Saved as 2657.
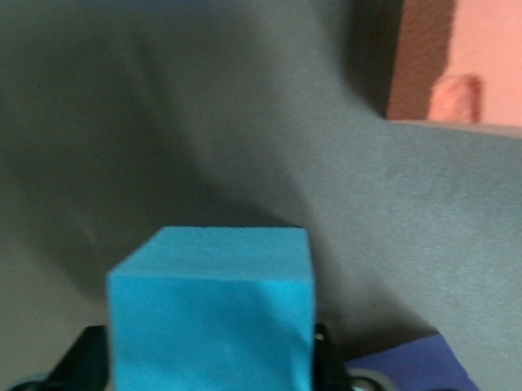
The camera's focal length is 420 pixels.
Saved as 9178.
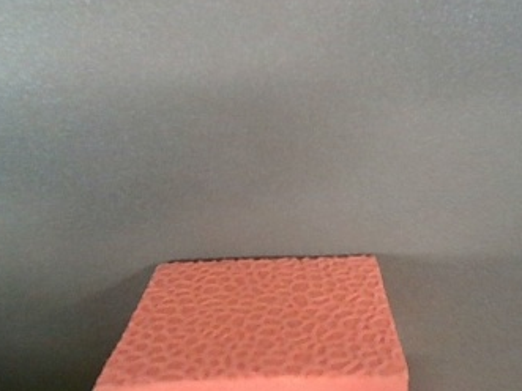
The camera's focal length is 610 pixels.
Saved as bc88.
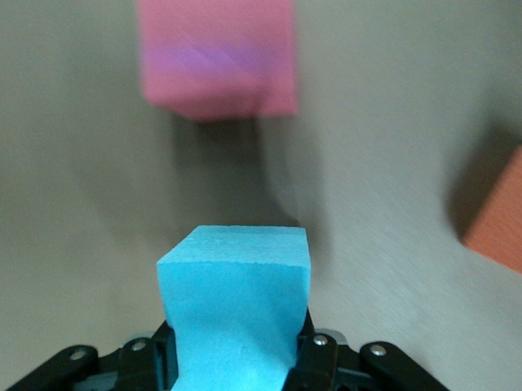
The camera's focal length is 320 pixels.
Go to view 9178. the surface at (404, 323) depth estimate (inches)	6.8
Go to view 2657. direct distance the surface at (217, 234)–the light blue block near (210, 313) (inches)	2.0
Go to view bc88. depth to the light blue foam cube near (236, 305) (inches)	4.6
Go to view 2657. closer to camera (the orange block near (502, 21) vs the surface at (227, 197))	orange block near (502, 21)
